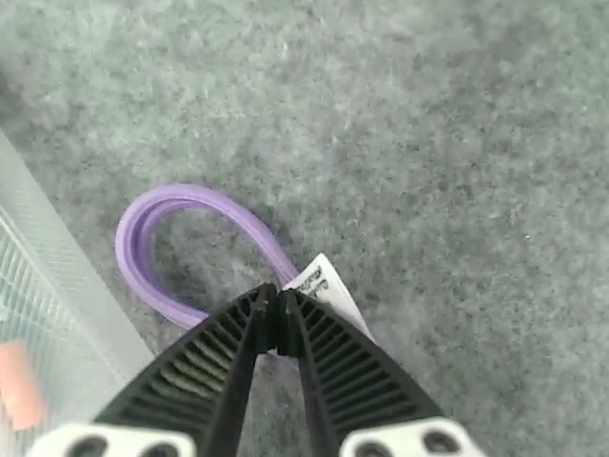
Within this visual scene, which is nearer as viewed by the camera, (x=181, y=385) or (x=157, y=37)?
(x=181, y=385)

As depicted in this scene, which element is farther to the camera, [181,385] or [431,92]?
[431,92]

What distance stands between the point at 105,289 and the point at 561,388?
144 mm

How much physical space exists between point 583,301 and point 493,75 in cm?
7.8

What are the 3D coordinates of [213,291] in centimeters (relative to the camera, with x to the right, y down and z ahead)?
(-3.2, 2.0, 13.5)

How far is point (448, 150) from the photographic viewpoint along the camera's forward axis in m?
0.14

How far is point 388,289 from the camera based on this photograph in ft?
0.44

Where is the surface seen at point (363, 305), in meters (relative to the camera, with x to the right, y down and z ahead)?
(0.015, 0.024, 0.134)

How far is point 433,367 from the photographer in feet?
0.43

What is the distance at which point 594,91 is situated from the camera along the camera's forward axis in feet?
0.47

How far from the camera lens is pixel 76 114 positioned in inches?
5.61

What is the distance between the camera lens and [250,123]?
142 millimetres

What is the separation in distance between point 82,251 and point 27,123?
0.05 meters

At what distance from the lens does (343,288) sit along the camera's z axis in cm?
12.8

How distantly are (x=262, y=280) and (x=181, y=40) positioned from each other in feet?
0.28

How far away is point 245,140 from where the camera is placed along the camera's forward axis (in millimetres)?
141

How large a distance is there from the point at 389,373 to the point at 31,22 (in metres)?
0.16

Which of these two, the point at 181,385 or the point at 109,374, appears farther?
the point at 109,374

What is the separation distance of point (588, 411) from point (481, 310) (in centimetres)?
4.3

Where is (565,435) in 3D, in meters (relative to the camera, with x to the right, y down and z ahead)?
(0.076, 0.062, 0.129)

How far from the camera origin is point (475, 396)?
0.13 m
